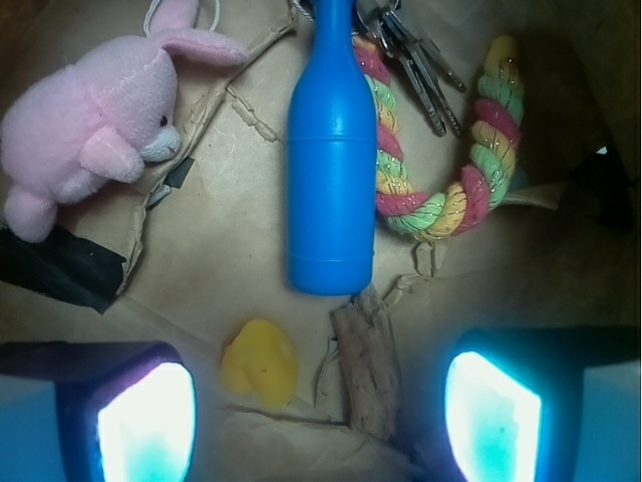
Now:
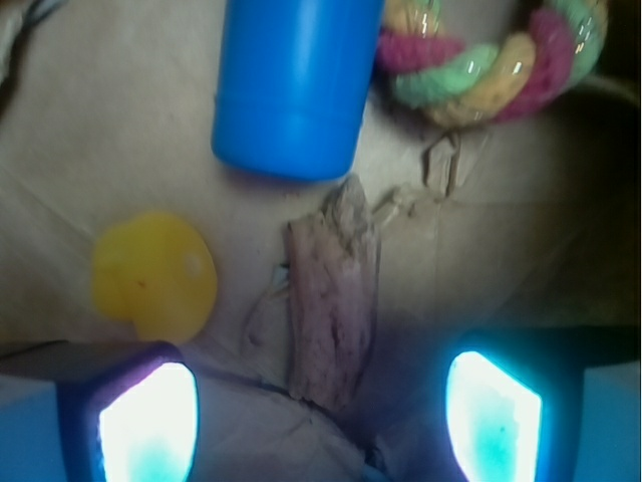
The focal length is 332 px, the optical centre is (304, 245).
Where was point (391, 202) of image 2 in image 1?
[397, 288]
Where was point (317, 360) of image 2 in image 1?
[367, 399]
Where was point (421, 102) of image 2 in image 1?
[406, 232]
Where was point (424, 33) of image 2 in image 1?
[401, 193]
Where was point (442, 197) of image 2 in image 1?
[429, 277]
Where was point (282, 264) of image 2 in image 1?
[333, 338]
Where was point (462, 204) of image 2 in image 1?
[443, 278]
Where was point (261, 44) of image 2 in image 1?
[314, 228]
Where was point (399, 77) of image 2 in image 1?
[390, 218]
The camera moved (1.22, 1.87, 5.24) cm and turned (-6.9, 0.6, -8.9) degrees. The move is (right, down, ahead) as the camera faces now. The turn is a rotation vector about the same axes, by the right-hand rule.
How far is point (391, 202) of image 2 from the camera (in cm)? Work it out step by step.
In image 1: (397, 288)
Lens distortion: small
Without the rotation = (397, 288) rotated by (6.9, -0.6, 8.9) degrees = (388, 261)
Disparity in y = 261 - 202 = 59 px
Pixels from centre = 261 - 245 = 16 px
Depth = (focal length * move down - pixels from centre * move ahead) / disparity = (332 * 1.87 - 16 * 5.24) / 59 = (620.84 - 83.84) / 59 = 537 / 59 = 9.1 cm
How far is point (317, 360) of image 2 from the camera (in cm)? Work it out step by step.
In image 1: (367, 399)
Lens distortion: small
Without the rotation = (367, 399) rotated by (6.9, -0.6, 8.9) degrees = (340, 360)
Disparity in x = 340 - 317 = 23 px
Pixels from centre = 340 - 304 = 36 px
Depth = (focal length * move right - pixels from centre * move ahead) / disparity = (332 * 1.22 - 36 * 5.24) / 23 = (405.04 - 188.64) / 23 = 216.4 / 23 = 9.4 cm
